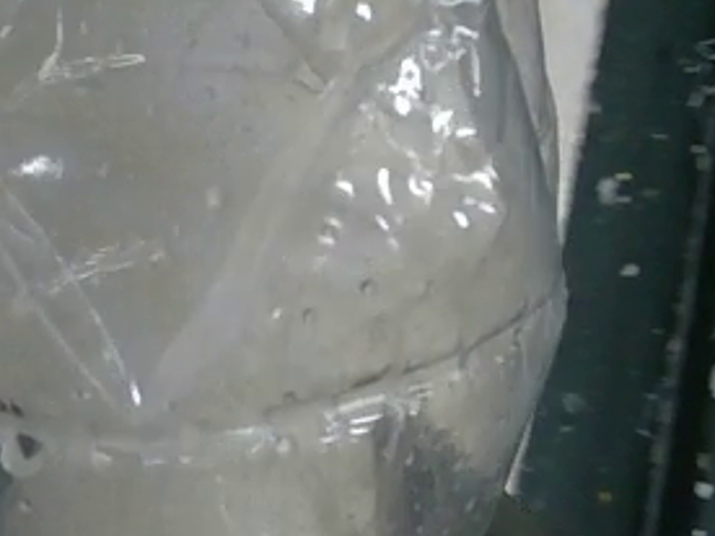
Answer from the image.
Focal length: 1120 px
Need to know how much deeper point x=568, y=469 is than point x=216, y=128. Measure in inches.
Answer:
7.2 inches
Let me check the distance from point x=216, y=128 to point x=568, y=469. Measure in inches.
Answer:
7.8 inches
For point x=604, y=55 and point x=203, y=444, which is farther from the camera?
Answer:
point x=604, y=55
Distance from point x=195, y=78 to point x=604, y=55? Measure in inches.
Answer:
8.5 inches
